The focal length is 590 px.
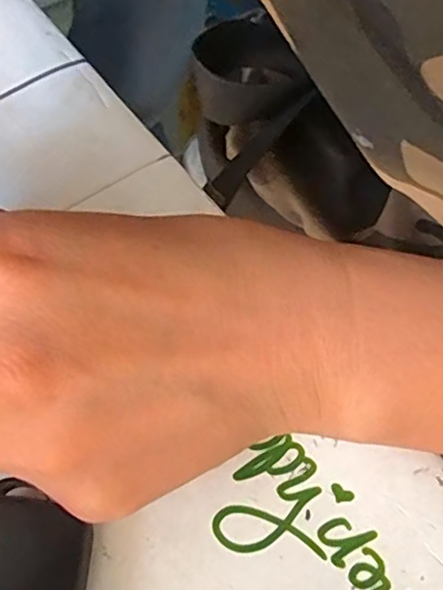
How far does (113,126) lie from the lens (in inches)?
8.46

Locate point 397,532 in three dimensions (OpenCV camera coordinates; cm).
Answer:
(4.5, 6.1, 15.0)

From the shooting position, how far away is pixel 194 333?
125 millimetres

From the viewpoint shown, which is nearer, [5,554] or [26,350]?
[26,350]

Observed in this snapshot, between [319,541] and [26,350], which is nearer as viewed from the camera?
[26,350]

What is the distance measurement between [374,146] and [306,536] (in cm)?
12.1

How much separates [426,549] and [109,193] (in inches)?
5.68

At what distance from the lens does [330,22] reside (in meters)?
0.170

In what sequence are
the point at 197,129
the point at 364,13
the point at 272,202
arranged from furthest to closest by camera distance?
the point at 197,129 > the point at 272,202 > the point at 364,13

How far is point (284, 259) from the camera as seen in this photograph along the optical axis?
13.7 cm

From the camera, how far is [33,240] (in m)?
0.115

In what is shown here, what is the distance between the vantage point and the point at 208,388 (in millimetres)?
126

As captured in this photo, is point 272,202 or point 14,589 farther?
point 272,202

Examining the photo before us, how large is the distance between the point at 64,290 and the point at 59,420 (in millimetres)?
25

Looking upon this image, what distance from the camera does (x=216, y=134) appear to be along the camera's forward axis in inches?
12.59

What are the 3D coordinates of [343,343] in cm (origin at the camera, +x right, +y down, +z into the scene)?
(2.8, 1.1, 13.5)

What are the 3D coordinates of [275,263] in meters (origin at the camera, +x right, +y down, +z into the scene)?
(0.012, -0.007, 0.135)

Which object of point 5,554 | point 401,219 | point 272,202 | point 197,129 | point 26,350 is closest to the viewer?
point 26,350

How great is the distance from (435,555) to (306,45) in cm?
15.0

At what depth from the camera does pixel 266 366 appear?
13.1cm

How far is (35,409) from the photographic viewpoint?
0.112 meters

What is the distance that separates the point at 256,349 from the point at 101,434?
1.48 inches

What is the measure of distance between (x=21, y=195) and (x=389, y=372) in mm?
134
